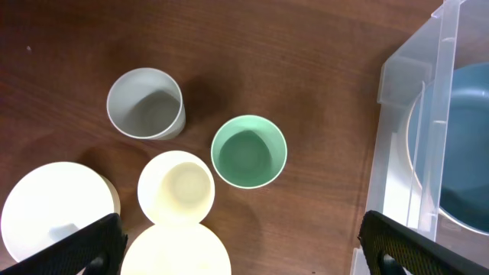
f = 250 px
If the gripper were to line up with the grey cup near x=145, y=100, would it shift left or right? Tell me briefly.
Confirmed: left.
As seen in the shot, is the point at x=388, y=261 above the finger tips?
No.
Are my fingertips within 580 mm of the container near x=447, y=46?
yes
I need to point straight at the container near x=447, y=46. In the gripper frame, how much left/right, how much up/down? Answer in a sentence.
It's 184 mm right and 49 mm up.
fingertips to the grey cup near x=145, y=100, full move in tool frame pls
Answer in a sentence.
Move the gripper 129 mm left, 26 mm down and 241 mm forward.
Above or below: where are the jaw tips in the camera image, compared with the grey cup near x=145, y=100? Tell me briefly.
The jaw tips appear below the grey cup near x=145, y=100 in the camera image.
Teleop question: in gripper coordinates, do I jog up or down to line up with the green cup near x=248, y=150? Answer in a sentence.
Go down.
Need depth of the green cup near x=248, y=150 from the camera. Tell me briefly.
About 338 mm from the camera.
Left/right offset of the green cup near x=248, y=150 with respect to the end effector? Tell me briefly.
Should be 5 mm right.
